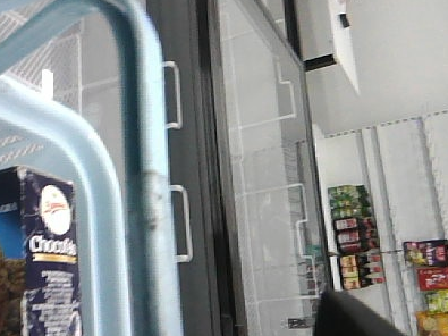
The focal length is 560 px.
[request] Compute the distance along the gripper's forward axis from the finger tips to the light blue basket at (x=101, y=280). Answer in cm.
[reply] 16.7
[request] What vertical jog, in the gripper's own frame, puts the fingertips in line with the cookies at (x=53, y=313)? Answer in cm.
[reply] down 6.9
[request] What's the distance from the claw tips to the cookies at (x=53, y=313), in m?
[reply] 0.134
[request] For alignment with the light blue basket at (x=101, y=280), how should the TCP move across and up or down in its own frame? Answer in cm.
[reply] left 2.9 / down 9.0
